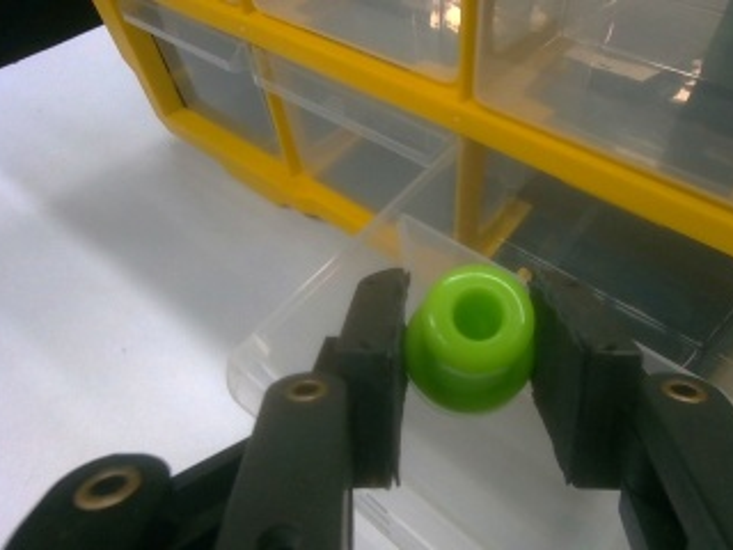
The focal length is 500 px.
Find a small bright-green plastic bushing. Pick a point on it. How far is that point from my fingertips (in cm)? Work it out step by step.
Where the fingertips would meet: pixel (462, 304), depth ≈ 11.2 cm
Small bright-green plastic bushing: pixel (468, 349), depth ≈ 8.2 cm
Ahead = object depth − fingertip depth = 8.2 − 11.2 = -3.0 cm
Right of the fingertips ≈ -0.1 cm
Down from the fingertips ≈ 0.6 cm
Total distance = √(ahead² + right² + down²) = √((-3.0)² + (-0.1)² + 0.6²) = 3.1 cm
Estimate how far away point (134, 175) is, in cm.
33.9
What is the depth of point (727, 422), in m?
0.063
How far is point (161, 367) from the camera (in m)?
0.249
